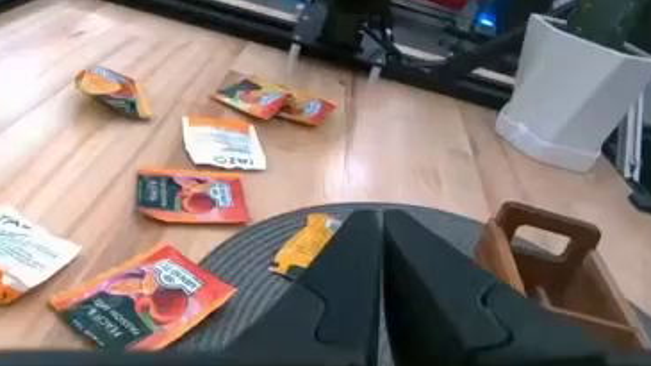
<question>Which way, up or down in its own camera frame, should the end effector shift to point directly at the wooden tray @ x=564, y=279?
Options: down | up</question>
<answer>down</answer>
